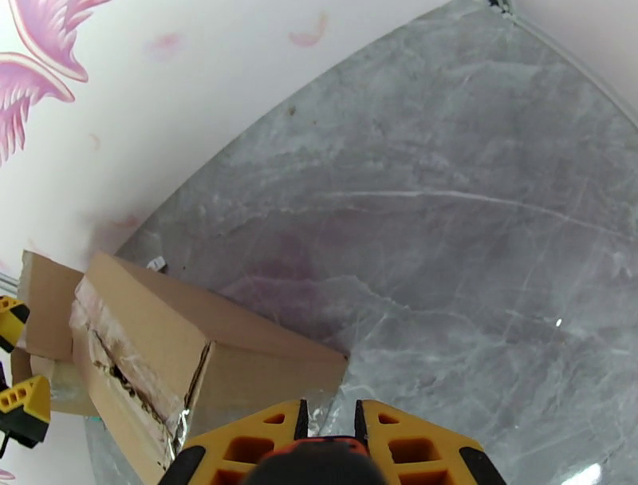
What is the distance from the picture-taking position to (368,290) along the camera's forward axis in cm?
30.7

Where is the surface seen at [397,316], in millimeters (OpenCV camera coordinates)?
(59, 62, 284)

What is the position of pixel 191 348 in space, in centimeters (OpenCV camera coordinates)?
(-7.4, 5.6, 16.4)

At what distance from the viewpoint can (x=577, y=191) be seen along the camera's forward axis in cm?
23.2

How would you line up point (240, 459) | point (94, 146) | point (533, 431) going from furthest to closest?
point (94, 146) → point (533, 431) → point (240, 459)

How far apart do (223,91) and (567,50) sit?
0.495m

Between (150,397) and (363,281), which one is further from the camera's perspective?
(363,281)

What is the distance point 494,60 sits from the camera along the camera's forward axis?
319 mm

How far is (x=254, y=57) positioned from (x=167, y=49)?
129 millimetres

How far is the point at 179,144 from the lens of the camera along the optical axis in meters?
0.488

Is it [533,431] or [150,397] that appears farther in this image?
[533,431]

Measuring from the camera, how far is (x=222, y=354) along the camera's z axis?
0.163 m

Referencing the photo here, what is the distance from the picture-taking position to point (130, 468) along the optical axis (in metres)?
0.398

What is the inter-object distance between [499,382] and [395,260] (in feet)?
0.476

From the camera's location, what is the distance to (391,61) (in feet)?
1.311

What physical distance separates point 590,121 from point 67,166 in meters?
0.738

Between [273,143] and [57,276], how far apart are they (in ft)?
1.403

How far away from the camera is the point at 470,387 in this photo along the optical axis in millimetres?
230

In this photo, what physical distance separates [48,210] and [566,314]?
2.599ft

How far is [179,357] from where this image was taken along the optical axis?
166mm

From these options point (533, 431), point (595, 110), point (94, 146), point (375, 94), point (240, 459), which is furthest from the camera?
point (94, 146)

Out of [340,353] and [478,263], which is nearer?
[478,263]

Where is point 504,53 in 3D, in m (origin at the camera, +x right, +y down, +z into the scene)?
(0.215, -0.234, 0.314)
